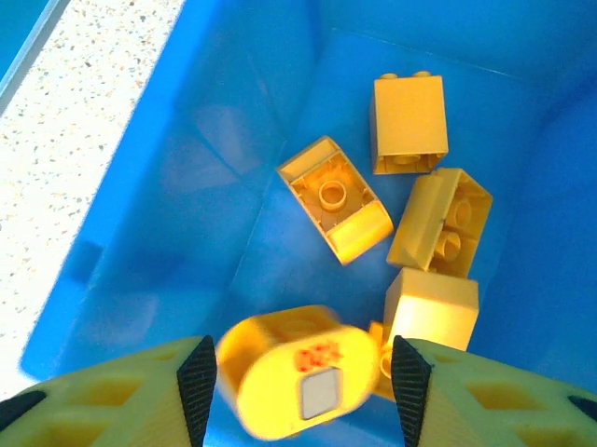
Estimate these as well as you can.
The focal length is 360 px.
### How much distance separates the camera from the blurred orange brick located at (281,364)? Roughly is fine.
approx. 13cm

